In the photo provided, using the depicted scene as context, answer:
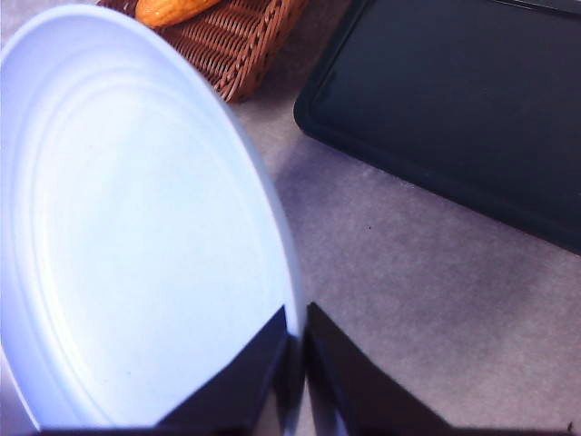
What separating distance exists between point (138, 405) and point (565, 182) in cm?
27.7

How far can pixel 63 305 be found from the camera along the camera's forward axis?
0.20m

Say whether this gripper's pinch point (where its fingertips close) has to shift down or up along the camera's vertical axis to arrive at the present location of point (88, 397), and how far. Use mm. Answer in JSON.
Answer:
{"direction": "down", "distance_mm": 58}

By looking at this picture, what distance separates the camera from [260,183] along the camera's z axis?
97mm

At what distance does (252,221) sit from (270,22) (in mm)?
226

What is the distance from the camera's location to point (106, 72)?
0.505ft

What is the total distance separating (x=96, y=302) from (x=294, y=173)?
18.9cm

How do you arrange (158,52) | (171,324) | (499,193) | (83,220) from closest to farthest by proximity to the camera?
1. (158,52)
2. (171,324)
3. (83,220)
4. (499,193)

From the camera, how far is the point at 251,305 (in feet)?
0.46

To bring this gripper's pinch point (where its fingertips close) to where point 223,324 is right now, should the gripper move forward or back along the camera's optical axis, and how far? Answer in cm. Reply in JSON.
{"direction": "forward", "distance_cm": 2.7}

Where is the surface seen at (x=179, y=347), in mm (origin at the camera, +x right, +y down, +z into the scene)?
(-48, 53, 166)

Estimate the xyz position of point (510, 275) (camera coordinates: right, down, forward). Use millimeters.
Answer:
(137, 38, 264)

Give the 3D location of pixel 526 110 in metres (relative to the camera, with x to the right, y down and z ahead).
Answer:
(0.157, -0.073, 0.283)

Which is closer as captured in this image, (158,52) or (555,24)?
(158,52)

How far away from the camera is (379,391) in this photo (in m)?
0.07

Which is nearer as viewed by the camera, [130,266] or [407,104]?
[130,266]

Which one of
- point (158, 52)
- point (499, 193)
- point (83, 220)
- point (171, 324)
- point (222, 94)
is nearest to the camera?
point (158, 52)

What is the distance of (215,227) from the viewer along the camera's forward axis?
0.479ft

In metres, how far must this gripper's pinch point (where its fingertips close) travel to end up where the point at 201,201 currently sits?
0.06

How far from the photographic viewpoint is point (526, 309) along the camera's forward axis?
0.26m

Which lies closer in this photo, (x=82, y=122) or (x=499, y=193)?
(x=82, y=122)

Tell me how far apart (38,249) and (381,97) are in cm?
25.5

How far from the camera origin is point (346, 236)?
0.31 meters

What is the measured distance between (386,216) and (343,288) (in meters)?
0.06

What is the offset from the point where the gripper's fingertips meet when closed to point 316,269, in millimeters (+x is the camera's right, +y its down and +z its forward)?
(13, 10, 188)

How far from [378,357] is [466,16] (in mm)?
263

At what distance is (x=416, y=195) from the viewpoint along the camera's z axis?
0.30 meters
